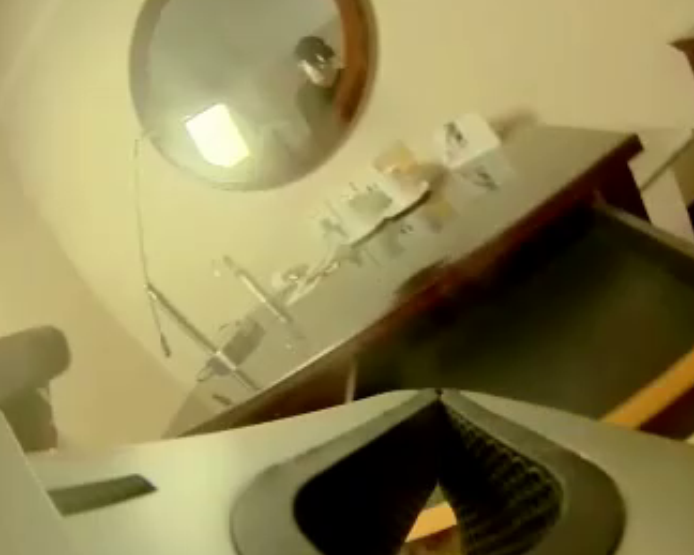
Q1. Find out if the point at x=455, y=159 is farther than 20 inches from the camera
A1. yes

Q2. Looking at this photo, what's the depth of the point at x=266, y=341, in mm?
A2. It's about 757 millimeters away.

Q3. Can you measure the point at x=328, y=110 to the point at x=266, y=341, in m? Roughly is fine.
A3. Best guess: 0.63 meters.

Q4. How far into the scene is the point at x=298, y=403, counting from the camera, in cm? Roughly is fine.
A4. Roughly 56 centimeters from the viewpoint.

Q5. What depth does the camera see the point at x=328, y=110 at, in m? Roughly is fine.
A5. 0.85 meters.

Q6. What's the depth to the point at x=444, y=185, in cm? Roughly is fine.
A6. 74 centimeters, roughly.

